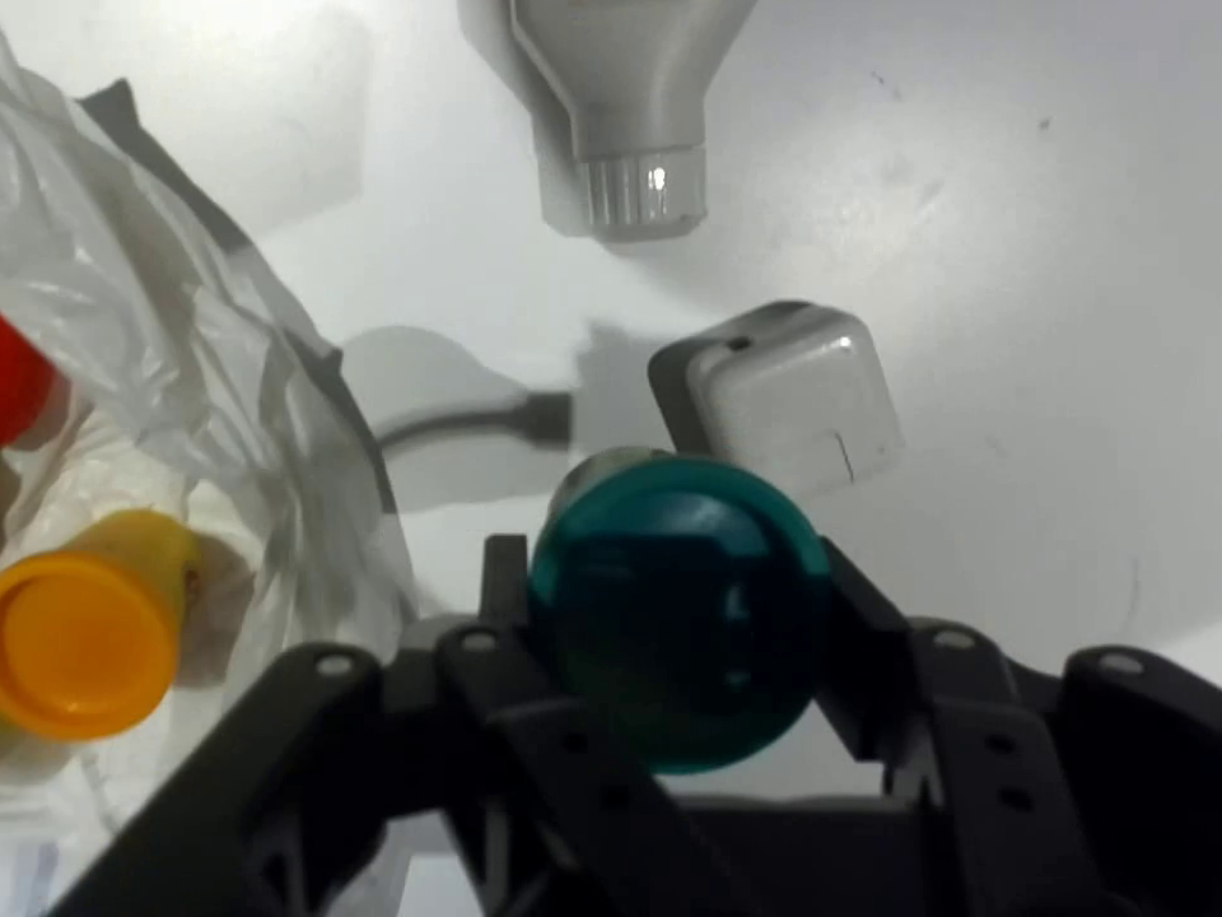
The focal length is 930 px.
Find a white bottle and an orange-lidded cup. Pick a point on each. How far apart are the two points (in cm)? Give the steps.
White bottle: at (624, 52), depth: about 20.4 cm
Orange-lidded cup: at (75, 615), depth: about 23.0 cm
Offset across the image: about 18.3 cm
Depth offset = 23.0 - 20.4 = 2.6 cm
Total distance = sqrt(offset across the image^2 + depth offset^2) = sqrt(18.3^2 + 2.6^2) = 18.5 cm
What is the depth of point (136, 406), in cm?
21.0
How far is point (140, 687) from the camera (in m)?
0.23
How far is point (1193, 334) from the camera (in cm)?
26.0
